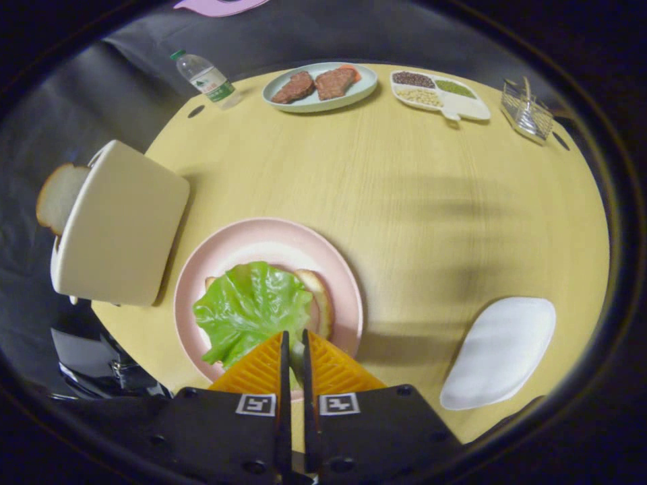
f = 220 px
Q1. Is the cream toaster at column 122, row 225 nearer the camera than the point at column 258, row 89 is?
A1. Yes

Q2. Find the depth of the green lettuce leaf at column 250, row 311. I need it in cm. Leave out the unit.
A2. 17.5

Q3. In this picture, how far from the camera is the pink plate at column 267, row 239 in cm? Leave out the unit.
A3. 22.4

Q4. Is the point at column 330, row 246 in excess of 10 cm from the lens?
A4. Yes

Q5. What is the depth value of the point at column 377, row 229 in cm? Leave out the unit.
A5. 21.4

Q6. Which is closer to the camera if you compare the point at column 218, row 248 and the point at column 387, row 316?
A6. point at column 387, row 316

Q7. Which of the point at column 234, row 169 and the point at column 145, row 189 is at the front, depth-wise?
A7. point at column 145, row 189

